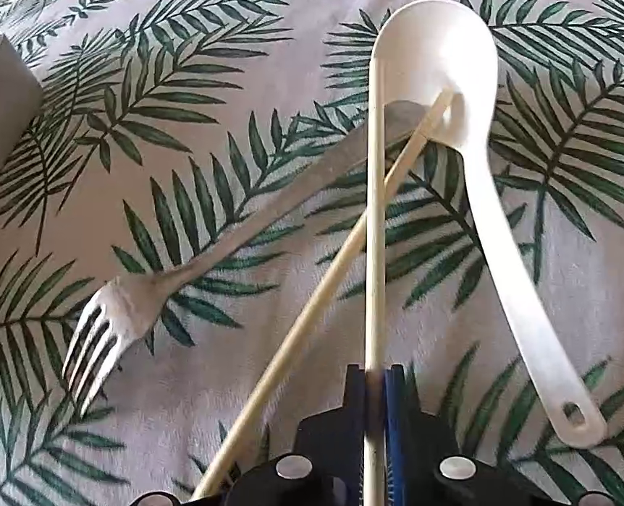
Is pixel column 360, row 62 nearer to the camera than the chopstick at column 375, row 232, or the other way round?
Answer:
chopstick at column 375, row 232
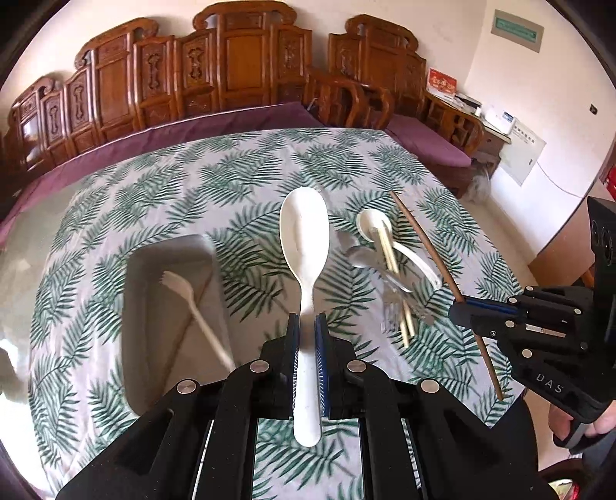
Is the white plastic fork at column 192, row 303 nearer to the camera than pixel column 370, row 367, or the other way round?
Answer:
pixel column 370, row 367
